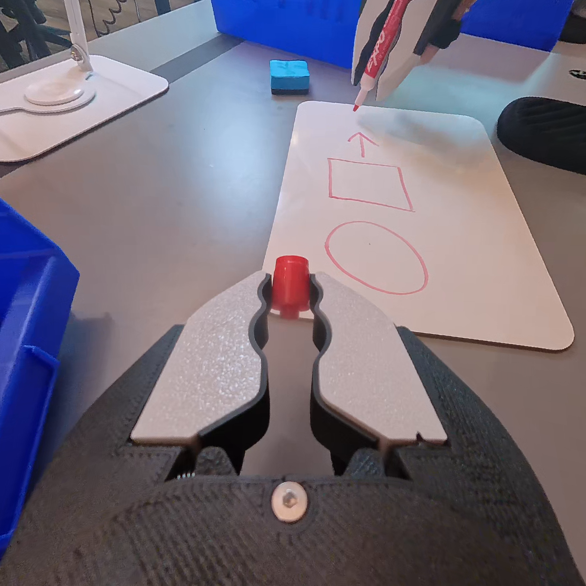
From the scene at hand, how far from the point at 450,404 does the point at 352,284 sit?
0.165m

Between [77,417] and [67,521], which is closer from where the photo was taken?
[67,521]

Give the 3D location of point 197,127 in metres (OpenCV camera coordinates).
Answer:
(-0.112, -0.190, 0.349)

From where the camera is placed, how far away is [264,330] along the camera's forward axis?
106mm

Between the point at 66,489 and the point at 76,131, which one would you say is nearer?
the point at 66,489

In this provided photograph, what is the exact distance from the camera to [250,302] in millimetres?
105

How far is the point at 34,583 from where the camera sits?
4.3cm

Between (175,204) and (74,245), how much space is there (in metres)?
0.088

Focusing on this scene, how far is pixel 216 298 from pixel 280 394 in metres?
0.101

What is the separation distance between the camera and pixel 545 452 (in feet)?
0.567

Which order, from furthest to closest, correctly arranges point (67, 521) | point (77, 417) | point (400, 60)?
point (400, 60), point (77, 417), point (67, 521)

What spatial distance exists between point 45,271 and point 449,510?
8.10 inches

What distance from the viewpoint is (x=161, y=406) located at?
6.9 centimetres

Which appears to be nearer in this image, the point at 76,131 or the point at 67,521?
the point at 67,521

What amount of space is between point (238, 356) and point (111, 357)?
151 mm

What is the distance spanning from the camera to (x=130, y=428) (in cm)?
6.4

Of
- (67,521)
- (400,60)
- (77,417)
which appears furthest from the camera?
(400,60)

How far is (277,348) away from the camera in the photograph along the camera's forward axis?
0.661 ft

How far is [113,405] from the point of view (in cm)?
6.9

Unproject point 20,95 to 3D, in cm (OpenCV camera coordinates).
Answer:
(-32.4, -23.4, 35.7)

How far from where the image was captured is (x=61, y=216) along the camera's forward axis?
0.849 ft

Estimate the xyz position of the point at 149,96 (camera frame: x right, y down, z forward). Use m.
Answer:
(-0.180, -0.244, 0.376)

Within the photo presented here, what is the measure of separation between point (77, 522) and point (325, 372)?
56mm
